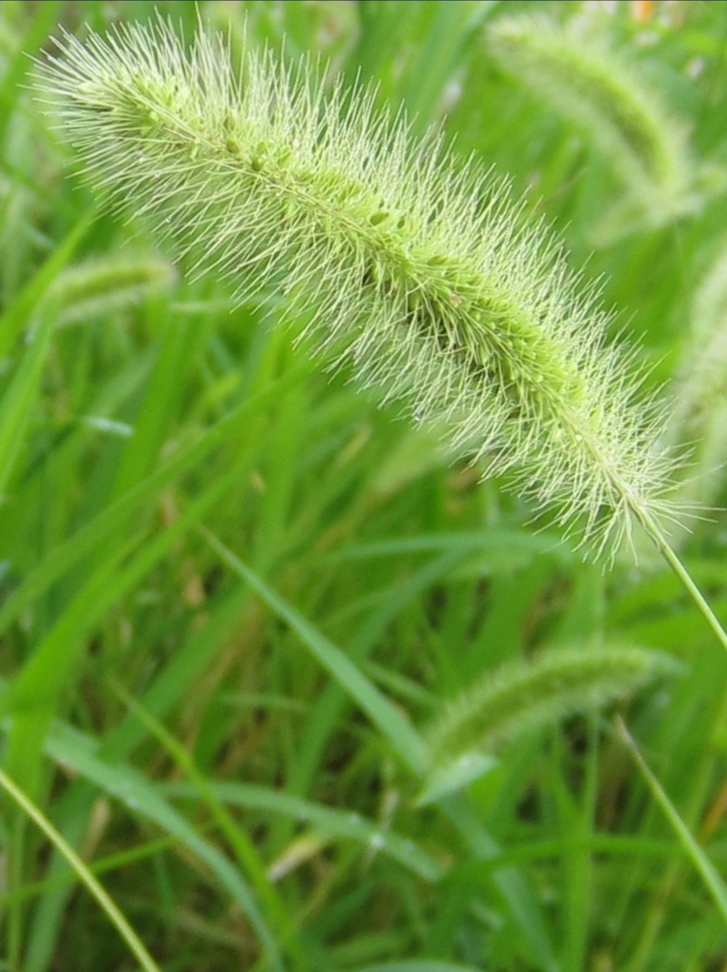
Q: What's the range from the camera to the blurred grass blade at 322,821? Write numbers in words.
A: twenty-seven centimetres
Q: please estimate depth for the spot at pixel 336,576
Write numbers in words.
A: thirty-four centimetres
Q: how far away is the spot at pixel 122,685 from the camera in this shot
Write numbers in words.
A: thirty-one centimetres
